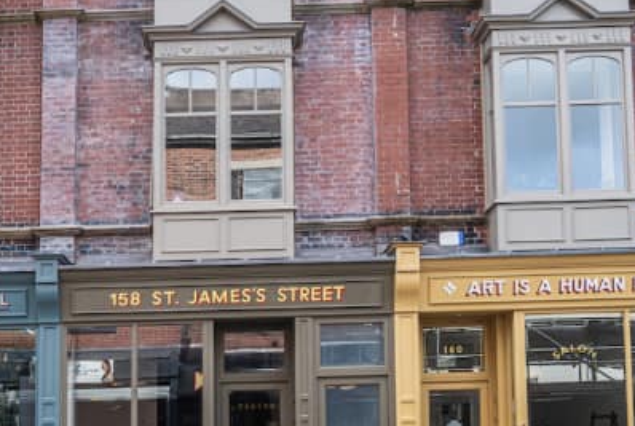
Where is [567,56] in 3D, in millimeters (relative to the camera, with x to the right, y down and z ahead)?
(3318, -2095, 17162)

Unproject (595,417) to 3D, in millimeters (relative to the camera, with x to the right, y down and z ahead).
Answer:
(3591, 2649, 16831)

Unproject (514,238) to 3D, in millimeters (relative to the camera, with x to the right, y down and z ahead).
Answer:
(2549, 329, 16717)

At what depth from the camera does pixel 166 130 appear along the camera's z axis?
55.6 feet

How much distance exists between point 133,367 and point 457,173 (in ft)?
16.7

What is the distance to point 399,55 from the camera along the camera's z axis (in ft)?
56.6

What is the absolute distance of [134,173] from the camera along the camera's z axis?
674 inches

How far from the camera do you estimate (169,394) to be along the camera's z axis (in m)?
16.5

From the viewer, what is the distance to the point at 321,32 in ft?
57.2

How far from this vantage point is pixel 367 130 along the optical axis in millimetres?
17277

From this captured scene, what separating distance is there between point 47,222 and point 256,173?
292cm

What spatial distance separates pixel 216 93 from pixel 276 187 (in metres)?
1.52

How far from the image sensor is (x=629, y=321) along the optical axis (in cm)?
1685

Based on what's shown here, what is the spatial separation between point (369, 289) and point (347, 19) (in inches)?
149

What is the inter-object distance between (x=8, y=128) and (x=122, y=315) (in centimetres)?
312

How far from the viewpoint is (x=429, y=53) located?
17497 millimetres

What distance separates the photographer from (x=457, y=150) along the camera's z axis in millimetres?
17391

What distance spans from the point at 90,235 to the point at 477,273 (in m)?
5.19
